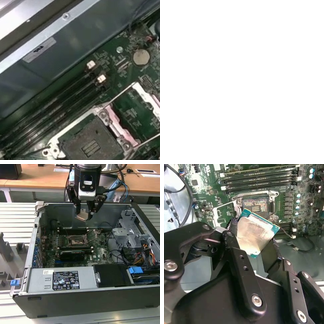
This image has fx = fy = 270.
What depth does the camera see the cpu cover at (141, 108) at?
a. 14.8 centimeters
b. 145.2 centimeters
c. 67.8 centimeters
d. 31.7 centimeters
Answer: d. 31.7 centimeters
Guess how far the spot at pixel (56, 79) is from the lens.
a. 33.2 centimeters
b. 16.7 centimeters
c. 23.6 centimeters
d. 11.9 centimeters
Answer: a. 33.2 centimeters
Find the distance between the spot at pixel (127, 56) and the cpu cover at (141, 108).
a. 6.6 centimeters
b. 1.8 centimeters
c. 0.9 centimeters
d. 3.5 centimeters
Answer: a. 6.6 centimeters
How distant is the spot at pixel (62, 78) from the spot at pixel (135, 79)?
a. 17.3 centimeters
b. 8.9 centimeters
c. 33.7 centimeters
Answer: b. 8.9 centimeters
